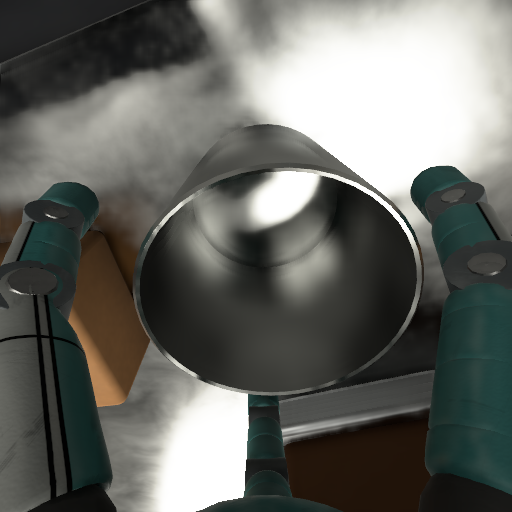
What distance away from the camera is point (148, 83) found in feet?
0.557

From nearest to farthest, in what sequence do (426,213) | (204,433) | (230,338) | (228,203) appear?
(426,213), (230,338), (228,203), (204,433)

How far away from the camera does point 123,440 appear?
36.7 centimetres

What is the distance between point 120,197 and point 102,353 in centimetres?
11.0

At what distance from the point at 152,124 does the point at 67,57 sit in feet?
0.181

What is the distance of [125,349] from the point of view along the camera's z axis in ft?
0.733

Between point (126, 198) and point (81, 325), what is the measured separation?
0.299ft

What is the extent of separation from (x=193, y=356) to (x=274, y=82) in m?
0.162

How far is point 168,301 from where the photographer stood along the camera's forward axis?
0.136m

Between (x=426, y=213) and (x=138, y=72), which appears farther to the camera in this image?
(x=138, y=72)

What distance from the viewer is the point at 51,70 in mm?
166

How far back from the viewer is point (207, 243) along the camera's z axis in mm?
218

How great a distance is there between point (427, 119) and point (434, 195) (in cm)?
12.0

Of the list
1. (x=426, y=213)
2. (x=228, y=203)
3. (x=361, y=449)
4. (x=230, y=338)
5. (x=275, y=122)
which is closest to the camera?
(x=426, y=213)

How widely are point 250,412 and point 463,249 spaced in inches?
5.06

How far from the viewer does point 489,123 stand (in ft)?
0.603

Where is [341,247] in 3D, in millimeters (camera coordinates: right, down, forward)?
(57, -6, 188)

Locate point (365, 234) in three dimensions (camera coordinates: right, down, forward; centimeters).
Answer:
(6.0, -1.2, 15.4)

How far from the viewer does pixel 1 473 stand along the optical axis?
0.134ft

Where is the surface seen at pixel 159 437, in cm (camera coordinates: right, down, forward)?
(-12.5, 23.4, 36.5)

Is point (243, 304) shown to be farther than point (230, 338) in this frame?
Yes

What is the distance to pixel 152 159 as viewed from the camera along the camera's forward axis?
0.192 meters

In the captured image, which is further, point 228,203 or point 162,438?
point 162,438
